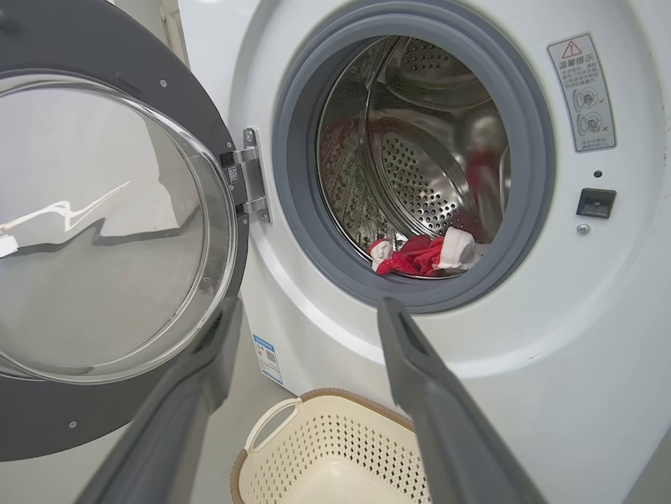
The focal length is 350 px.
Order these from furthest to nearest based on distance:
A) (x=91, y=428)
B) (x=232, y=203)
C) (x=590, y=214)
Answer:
(x=232, y=203) → (x=91, y=428) → (x=590, y=214)

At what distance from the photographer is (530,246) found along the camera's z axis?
33.1 centimetres

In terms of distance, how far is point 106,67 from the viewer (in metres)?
0.353

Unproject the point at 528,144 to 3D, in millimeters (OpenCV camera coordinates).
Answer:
(154, -86, 299)

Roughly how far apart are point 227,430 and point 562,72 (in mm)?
718

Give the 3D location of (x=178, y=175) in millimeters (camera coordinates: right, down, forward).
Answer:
(-208, -101, 442)

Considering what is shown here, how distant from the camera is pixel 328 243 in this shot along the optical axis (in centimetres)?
53.2

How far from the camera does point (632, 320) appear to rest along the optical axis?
0.282 m

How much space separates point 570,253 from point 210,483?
0.616 meters

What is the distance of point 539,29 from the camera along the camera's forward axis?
271 mm

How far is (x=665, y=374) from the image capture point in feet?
0.918

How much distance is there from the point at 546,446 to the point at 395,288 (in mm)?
238

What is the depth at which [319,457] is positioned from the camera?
0.563 metres

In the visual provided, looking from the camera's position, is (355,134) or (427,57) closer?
(427,57)

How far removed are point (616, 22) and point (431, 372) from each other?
0.936 ft

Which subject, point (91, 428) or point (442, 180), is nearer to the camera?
point (91, 428)

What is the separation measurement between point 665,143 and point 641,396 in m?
0.204

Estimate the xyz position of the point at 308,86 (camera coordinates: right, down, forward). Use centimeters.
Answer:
(-3.4, -19.7, 42.5)

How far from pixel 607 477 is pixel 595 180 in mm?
292

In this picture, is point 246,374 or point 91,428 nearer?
point 91,428

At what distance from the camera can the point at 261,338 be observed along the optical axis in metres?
0.675

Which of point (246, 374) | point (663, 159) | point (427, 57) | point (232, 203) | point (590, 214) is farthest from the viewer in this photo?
point (246, 374)

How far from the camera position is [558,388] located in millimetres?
339
